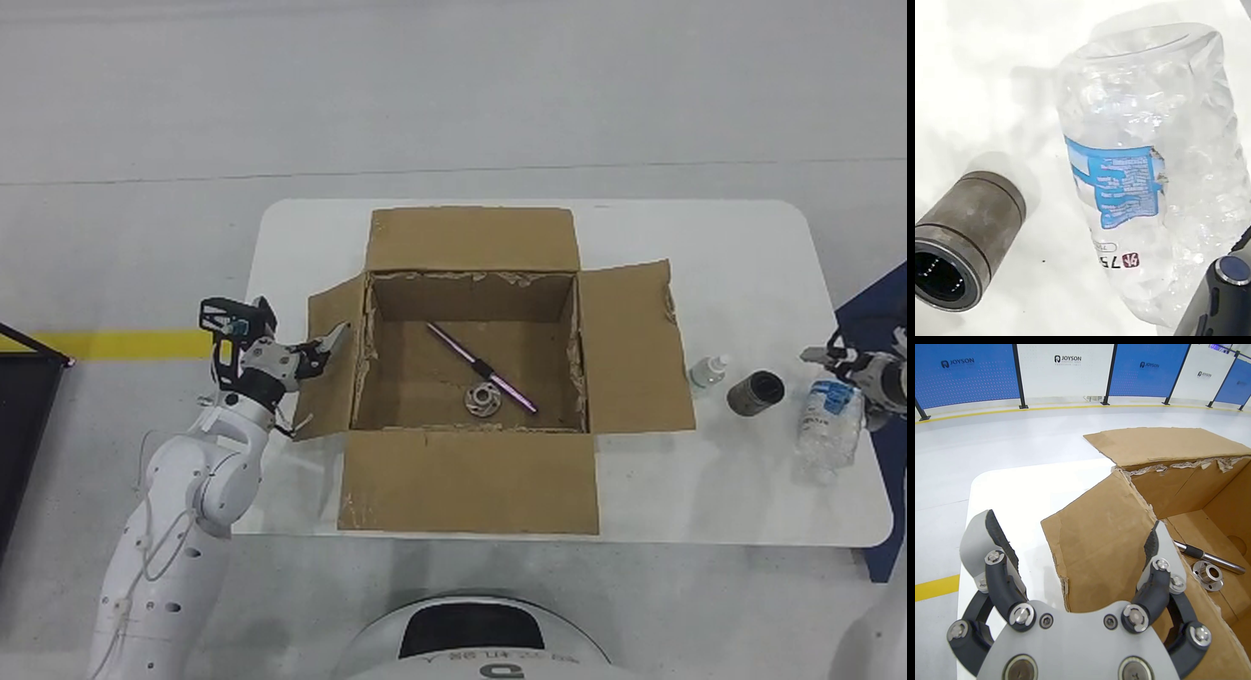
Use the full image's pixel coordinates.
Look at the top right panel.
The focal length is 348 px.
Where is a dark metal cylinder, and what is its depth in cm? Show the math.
Position in the image: (968, 240)
Edges: (923, 302), (995, 173)
Apparent size = sqrt((995 - 923)^2 + (302 - 173)^2) = 148 px
Physical size: about 8.2 cm
Depth = focal length * physical size / apparent size = 348 * 8.2 / 148 = 19.3 cm
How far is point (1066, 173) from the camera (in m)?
0.209
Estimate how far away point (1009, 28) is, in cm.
17.3
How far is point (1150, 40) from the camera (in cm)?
15.4
